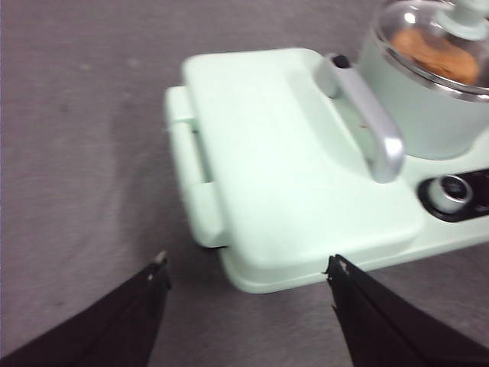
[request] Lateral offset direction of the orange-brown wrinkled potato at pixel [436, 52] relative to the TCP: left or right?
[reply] Confirmed: right.
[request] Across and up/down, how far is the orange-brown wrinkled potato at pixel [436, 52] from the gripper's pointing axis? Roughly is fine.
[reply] Move the gripper 8 in right and 3 in up.
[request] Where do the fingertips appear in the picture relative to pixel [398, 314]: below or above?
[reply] The fingertips appear above pixel [398, 314] in the picture.
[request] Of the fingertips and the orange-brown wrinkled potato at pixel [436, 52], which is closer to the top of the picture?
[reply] The orange-brown wrinkled potato at pixel [436, 52] is nearer the top of the picture than the fingertips.
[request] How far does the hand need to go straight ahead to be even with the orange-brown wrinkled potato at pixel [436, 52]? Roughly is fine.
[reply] 11 in in the pointing direction.
